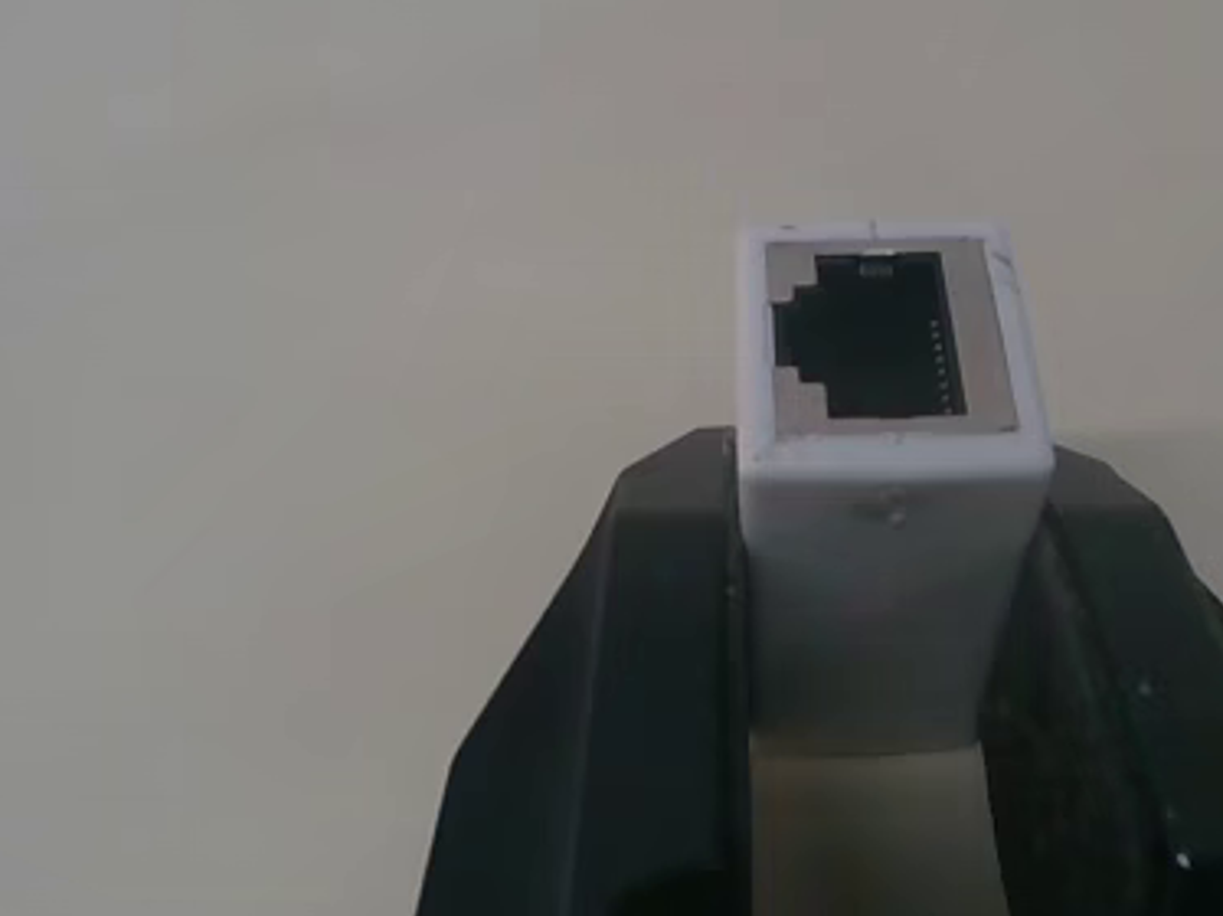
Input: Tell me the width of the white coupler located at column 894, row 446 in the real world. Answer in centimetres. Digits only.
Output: 1.7
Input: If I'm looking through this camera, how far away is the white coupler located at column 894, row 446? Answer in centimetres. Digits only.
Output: 7.3
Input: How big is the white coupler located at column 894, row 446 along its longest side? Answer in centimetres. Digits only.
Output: 3.6
